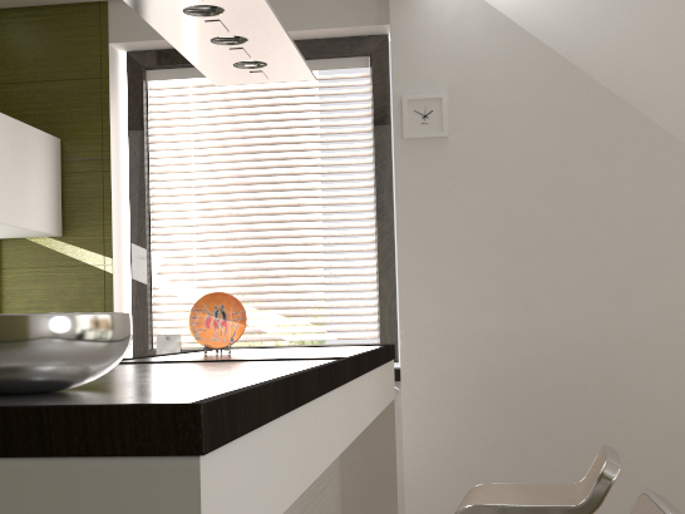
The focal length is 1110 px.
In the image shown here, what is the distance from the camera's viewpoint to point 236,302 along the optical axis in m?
3.46

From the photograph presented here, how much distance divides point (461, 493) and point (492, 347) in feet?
1.97

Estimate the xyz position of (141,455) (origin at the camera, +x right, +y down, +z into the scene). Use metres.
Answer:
(-0.21, 0.20, 1.14)

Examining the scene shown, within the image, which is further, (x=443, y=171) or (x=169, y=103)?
(x=169, y=103)

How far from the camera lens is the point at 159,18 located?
9.07ft

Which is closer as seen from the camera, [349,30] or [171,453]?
[171,453]

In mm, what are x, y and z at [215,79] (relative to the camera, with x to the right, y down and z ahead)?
(-399, -554, 3470)

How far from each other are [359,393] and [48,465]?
1661 mm

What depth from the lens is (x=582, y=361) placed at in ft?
14.7

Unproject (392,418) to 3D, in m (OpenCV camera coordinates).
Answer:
(0.18, 0.58, 4.01)

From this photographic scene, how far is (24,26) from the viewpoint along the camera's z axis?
16.2ft

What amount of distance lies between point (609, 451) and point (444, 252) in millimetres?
1701

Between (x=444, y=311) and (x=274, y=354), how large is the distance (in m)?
1.47

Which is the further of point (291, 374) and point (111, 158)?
point (111, 158)

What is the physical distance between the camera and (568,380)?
448 centimetres

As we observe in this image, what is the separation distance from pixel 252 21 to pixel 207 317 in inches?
40.2

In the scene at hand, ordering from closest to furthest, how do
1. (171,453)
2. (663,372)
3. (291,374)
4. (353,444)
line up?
(171,453)
(291,374)
(353,444)
(663,372)

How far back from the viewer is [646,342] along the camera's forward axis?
4.45m

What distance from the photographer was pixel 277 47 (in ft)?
10.2

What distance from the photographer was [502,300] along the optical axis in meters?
4.52

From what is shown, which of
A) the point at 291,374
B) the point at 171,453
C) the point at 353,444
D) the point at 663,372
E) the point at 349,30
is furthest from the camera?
the point at 349,30

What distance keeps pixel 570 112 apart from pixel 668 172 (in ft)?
1.49

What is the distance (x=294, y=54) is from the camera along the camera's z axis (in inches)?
125
